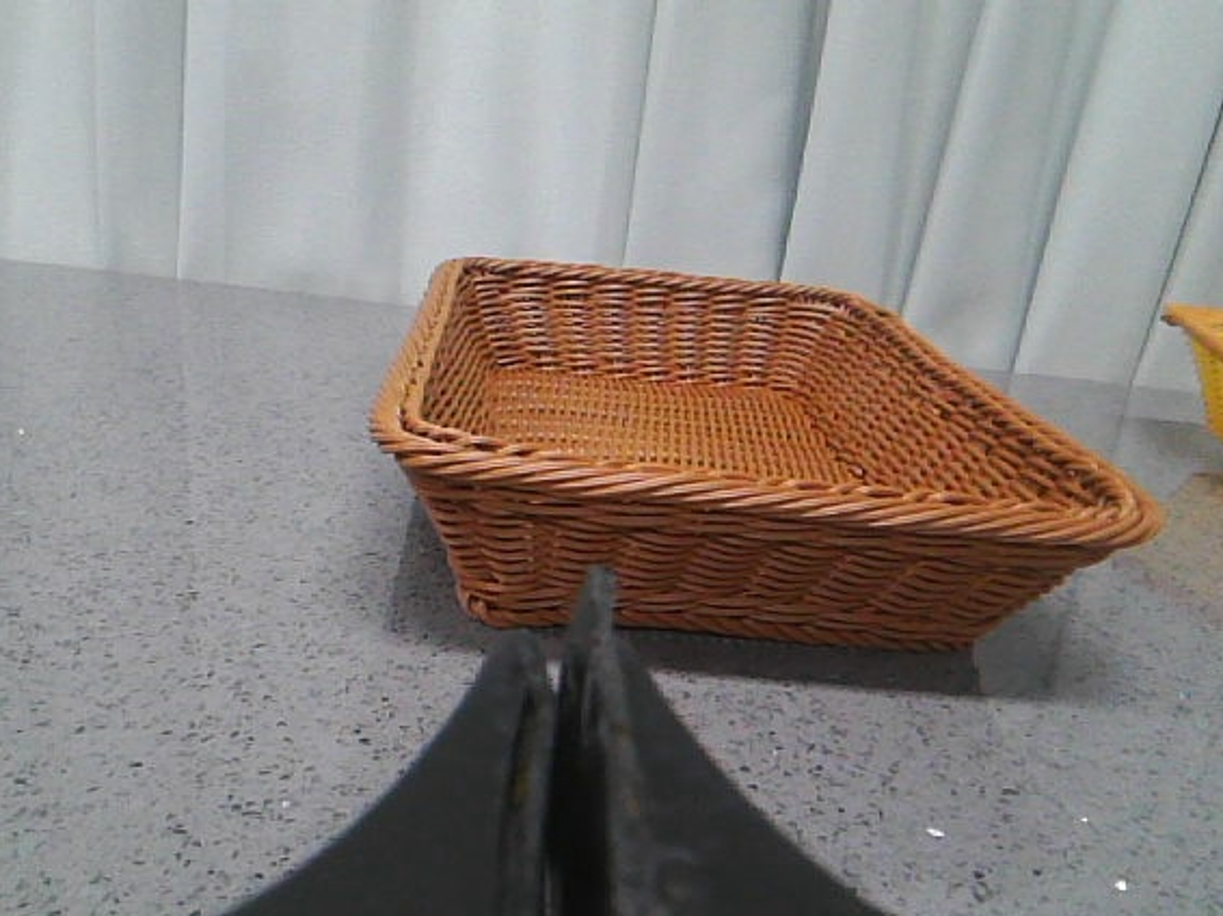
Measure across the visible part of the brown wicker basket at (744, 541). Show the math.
Actual size ~ 23.9 cm
Opposite edges: (373, 433), (1138, 488)
Size in pixels = sqrt((1138 - 373)**2 + (488 - 433)**2) = 767 px
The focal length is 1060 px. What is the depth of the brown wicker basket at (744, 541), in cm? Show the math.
Depth = focal length * actual size / size in pixels = 1060 * 23.9 / 767 = 33.0 cm
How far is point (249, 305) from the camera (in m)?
0.725
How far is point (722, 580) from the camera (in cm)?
32.3
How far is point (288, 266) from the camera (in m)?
0.770
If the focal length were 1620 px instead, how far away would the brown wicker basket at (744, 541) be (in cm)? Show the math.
Depth = focal length * actual size / size in pixels = 1620 * 23.9 / 767 = 50.5 cm
